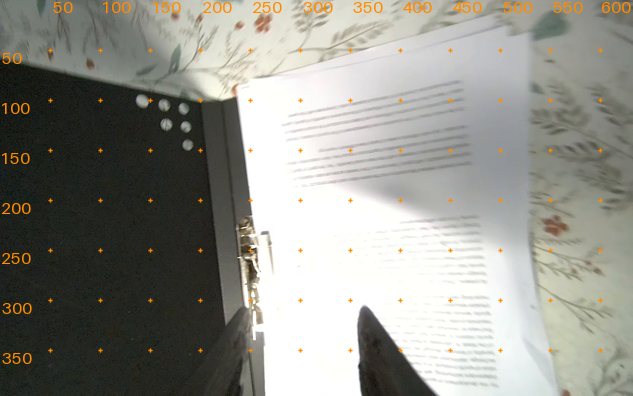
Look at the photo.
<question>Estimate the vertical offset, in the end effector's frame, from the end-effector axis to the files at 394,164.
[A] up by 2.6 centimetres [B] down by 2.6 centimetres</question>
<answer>A</answer>
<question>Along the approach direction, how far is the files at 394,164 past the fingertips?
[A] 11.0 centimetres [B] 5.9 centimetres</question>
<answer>A</answer>
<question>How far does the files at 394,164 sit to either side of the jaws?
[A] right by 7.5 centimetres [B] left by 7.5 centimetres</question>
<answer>A</answer>
